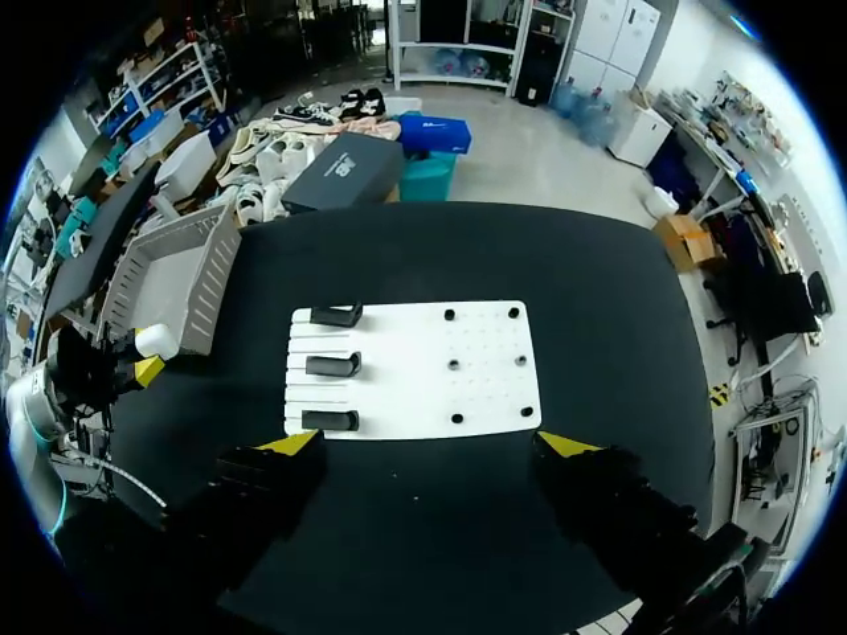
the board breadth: 6.3 inches
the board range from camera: 12.2 inches
